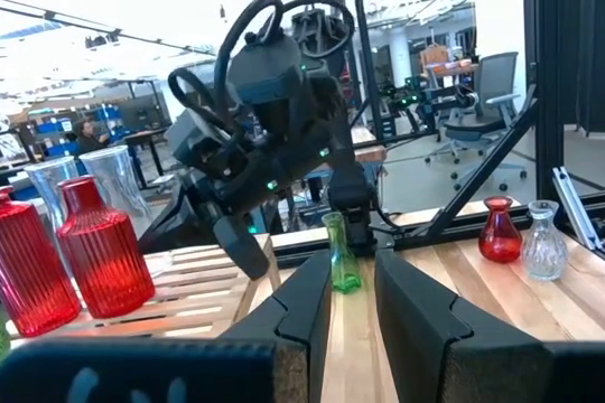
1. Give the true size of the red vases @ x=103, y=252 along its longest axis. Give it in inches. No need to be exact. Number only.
5
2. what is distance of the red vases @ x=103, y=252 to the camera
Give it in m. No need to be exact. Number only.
0.32
